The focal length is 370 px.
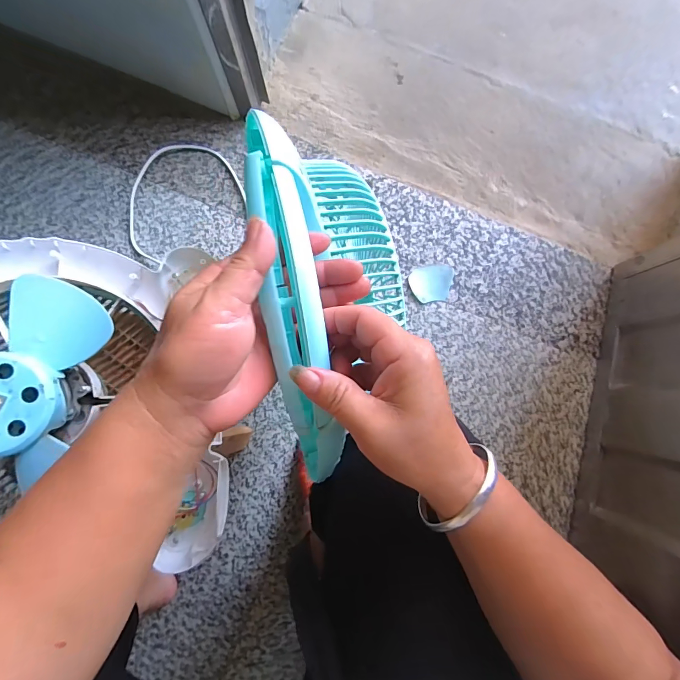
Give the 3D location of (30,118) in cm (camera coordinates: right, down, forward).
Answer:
(-61.3, -43.8, 74.1)

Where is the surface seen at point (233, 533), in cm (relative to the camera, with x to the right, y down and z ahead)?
(-18.9, 34.6, 66.7)

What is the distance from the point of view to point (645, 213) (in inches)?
30.07

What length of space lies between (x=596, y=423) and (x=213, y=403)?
747 mm

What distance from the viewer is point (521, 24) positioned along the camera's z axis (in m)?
0.802

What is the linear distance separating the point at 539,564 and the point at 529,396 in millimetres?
565

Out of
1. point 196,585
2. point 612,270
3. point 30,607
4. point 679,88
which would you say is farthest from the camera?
point 679,88

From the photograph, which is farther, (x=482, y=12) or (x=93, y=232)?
(x=482, y=12)

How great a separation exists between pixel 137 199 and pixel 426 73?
25.52 inches

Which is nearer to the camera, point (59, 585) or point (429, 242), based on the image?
point (59, 585)

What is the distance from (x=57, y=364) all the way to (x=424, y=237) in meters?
0.620

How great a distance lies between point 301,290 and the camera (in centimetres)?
21.0

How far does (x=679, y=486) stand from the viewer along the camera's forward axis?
52.8cm

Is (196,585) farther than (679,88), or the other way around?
(679,88)

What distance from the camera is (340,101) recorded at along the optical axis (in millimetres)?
777

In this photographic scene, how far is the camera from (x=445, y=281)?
0.727 metres

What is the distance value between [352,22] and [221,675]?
1281 mm

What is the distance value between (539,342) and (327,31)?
30.75 inches

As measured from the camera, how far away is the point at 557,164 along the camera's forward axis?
78.9 cm

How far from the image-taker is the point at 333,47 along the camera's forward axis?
79.2 centimetres

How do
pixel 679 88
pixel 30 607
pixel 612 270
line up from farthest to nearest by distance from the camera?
pixel 679 88
pixel 612 270
pixel 30 607

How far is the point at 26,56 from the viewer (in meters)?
0.758

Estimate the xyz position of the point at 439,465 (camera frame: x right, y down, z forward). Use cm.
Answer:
(5.2, 6.6, 19.5)
